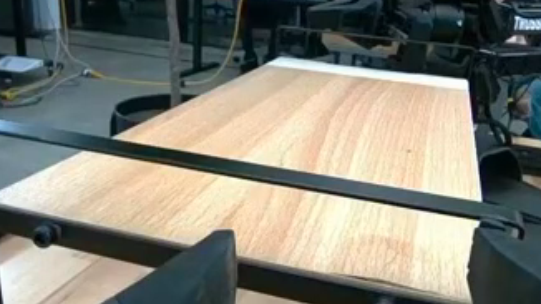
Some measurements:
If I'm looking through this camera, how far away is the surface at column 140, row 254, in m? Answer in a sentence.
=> The surface at column 140, row 254 has a depth from the camera of 0.200 m.
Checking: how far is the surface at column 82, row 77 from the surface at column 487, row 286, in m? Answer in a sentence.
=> From the surface at column 82, row 77 to the surface at column 487, row 286 it is 4.616 m.
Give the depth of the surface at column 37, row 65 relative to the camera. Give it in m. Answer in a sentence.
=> Seen from the camera, the surface at column 37, row 65 lies at a depth of 4.236 m.
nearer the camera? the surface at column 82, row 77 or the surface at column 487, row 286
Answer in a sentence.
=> Between the surface at column 82, row 77 and the surface at column 487, row 286, the one closer to the camera is the surface at column 487, row 286.
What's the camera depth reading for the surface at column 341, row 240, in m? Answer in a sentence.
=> The camera is separated from the surface at column 341, row 240 by 0.202 m.
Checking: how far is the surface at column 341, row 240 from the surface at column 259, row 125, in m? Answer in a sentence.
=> The surface at column 259, row 125 lies at a distance from the surface at column 341, row 240 of about 0.173 m.
